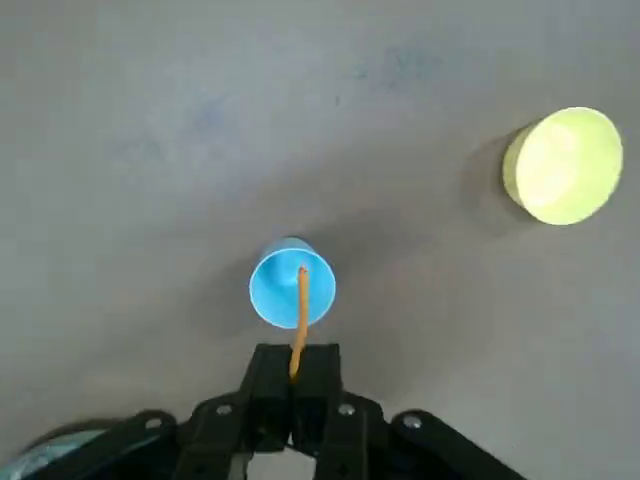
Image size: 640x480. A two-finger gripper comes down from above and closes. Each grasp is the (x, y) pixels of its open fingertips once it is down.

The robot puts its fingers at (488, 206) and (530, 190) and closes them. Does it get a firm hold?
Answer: Yes

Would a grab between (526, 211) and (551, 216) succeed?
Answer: No

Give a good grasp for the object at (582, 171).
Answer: [[536, 228], [542, 199]]

